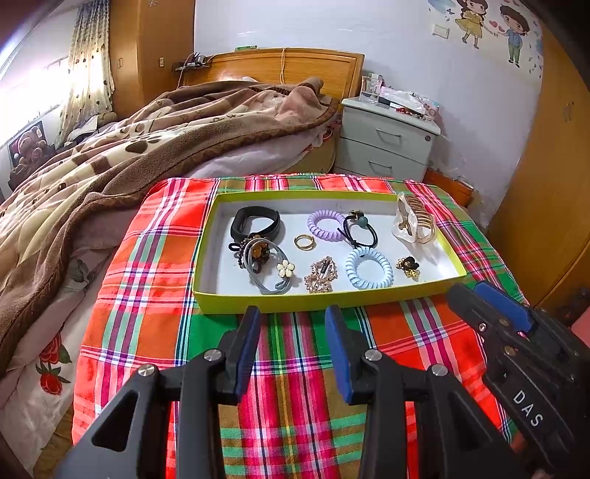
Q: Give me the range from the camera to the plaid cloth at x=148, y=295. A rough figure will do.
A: 0.19 m
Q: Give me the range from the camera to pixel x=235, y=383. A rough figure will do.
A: 0.07 m
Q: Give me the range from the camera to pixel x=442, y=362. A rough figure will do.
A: 0.16 m
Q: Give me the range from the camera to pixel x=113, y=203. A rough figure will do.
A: 0.31 m
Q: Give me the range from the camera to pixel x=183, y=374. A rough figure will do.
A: 0.07 m
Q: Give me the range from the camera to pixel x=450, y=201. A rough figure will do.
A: 0.37 m
